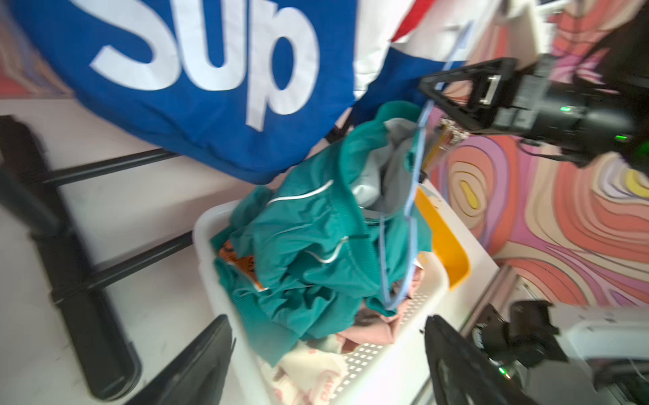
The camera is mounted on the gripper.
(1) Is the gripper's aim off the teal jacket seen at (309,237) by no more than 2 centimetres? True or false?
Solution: False
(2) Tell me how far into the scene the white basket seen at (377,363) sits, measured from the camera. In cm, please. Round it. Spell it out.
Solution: Twenty-seven centimetres
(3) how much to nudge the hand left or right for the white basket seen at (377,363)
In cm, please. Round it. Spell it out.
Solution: Six centimetres to the right
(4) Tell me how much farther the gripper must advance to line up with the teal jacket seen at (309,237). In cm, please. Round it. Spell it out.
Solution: Twelve centimetres
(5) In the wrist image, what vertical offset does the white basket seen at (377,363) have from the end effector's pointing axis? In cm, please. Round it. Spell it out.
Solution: Twenty centimetres down
